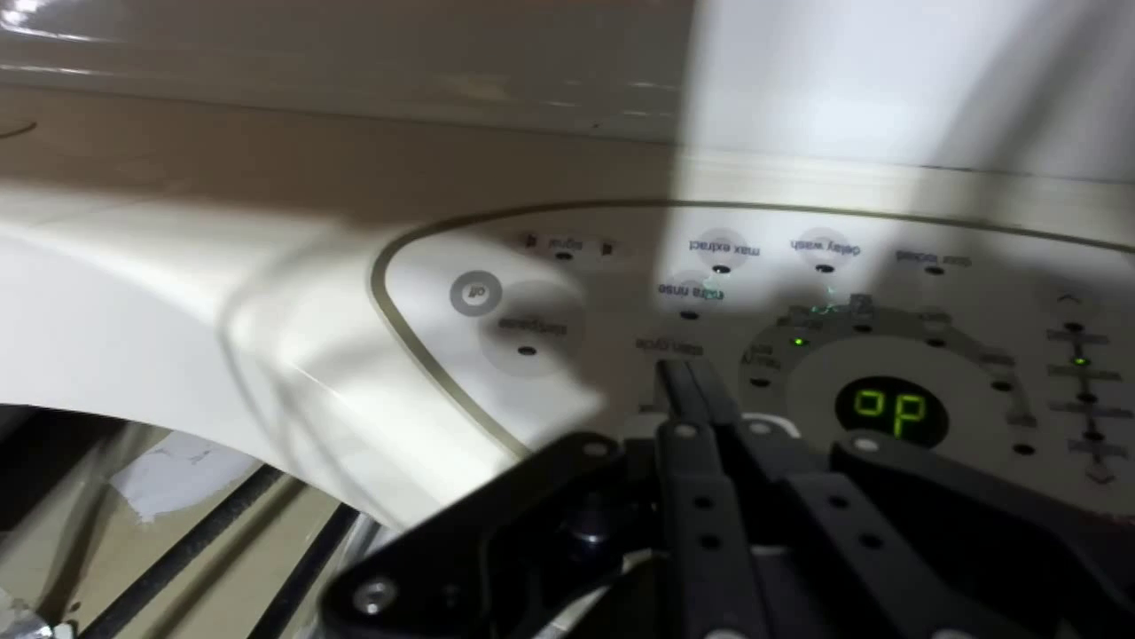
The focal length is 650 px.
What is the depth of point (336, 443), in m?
0.235
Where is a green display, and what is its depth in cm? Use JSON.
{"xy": [884, 405], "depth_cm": 20.4}
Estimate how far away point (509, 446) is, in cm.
20.9
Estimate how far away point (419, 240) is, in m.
0.244
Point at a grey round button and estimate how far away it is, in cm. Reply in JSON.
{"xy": [474, 291], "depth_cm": 23.4}
